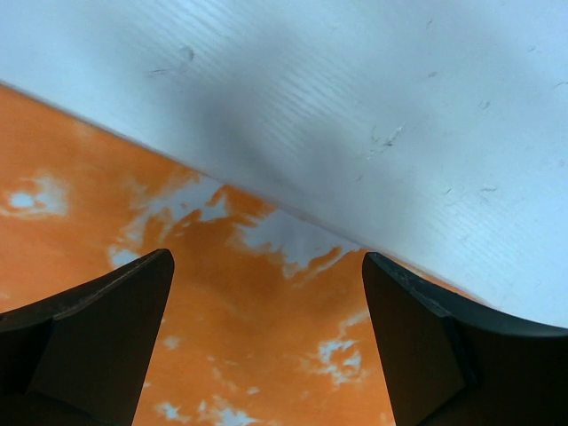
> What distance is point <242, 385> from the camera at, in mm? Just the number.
203
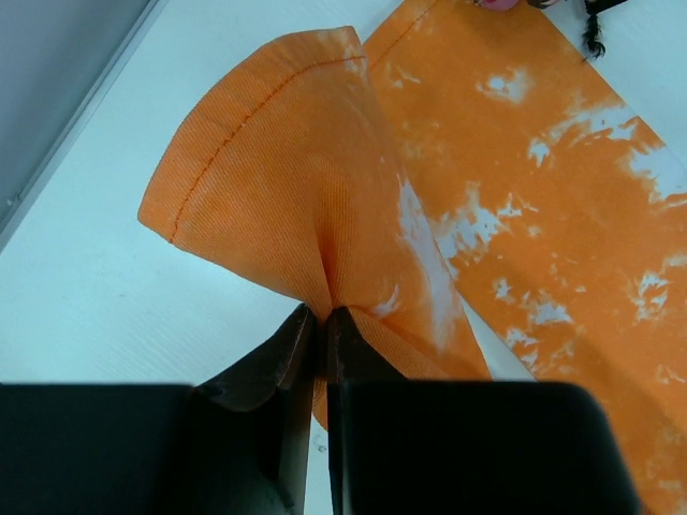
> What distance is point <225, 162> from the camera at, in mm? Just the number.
115
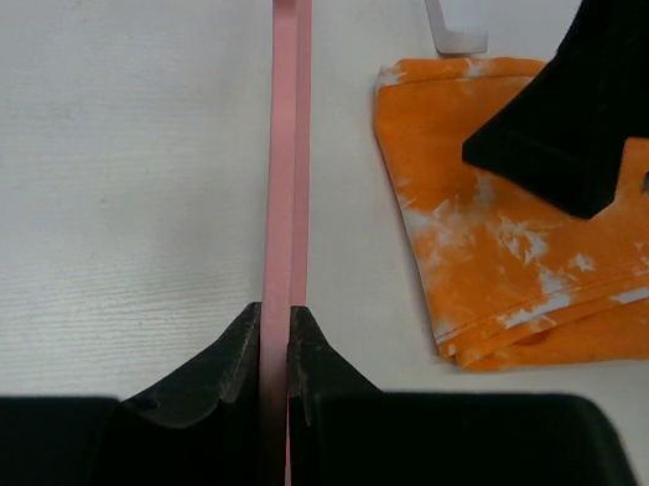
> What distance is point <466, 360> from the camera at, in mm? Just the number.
287
